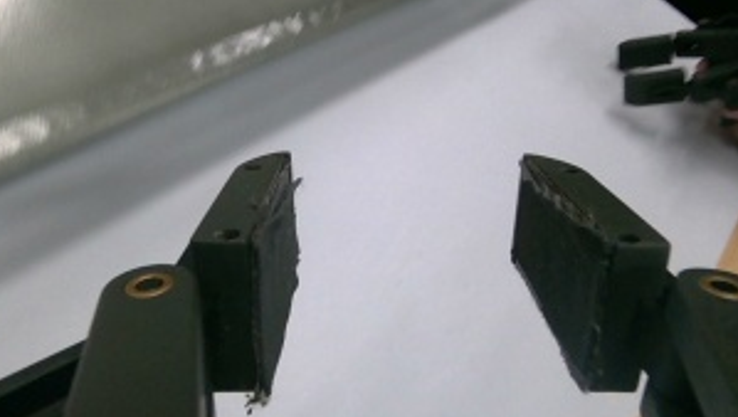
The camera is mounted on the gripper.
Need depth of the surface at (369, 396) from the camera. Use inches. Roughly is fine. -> 9 in
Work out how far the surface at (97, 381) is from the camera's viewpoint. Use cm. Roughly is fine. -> 6 cm
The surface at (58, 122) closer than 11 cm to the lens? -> no
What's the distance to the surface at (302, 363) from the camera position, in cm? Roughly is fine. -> 23 cm
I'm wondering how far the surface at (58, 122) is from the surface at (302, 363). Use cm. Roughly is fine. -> 16 cm
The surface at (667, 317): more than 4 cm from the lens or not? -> yes
